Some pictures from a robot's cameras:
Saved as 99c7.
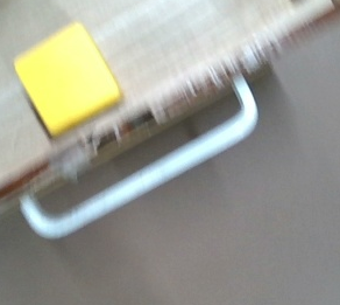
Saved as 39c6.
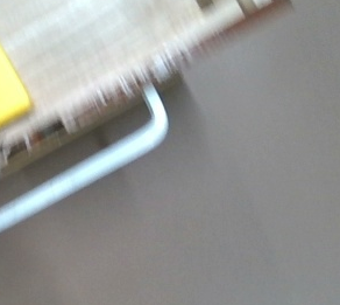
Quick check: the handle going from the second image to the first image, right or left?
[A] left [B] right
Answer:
B
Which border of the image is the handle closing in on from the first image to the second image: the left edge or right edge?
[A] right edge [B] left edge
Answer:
B
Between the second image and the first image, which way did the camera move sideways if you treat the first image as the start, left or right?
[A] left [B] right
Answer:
B
